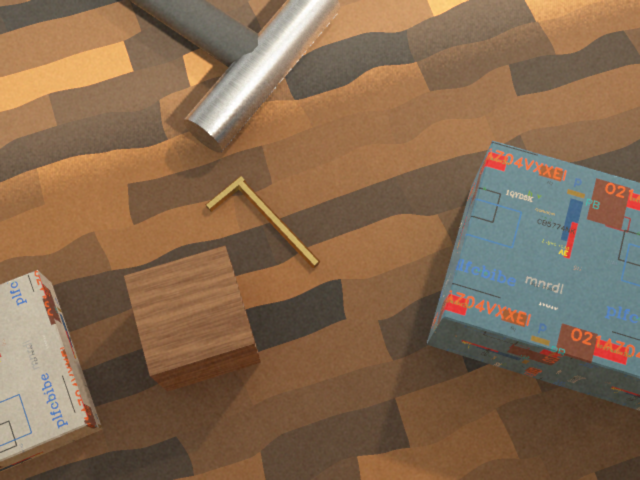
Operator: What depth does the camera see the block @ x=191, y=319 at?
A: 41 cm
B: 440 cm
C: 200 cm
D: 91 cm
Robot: A: 41 cm
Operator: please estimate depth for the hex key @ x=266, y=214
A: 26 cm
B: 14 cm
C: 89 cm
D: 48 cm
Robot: D: 48 cm
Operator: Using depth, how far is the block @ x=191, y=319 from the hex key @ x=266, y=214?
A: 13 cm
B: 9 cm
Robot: B: 9 cm
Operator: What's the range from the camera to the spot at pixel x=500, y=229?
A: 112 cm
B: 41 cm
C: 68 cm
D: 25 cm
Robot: B: 41 cm
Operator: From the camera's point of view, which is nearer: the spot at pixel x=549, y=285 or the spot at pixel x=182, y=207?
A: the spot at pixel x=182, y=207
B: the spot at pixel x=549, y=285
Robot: B: the spot at pixel x=549, y=285
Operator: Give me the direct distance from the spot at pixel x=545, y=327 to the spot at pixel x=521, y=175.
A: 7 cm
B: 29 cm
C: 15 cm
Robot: A: 7 cm
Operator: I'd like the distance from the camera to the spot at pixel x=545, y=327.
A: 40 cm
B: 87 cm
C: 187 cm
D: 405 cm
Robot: A: 40 cm
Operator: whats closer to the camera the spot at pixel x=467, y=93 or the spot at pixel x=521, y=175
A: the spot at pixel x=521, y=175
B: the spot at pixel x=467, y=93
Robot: A: the spot at pixel x=521, y=175
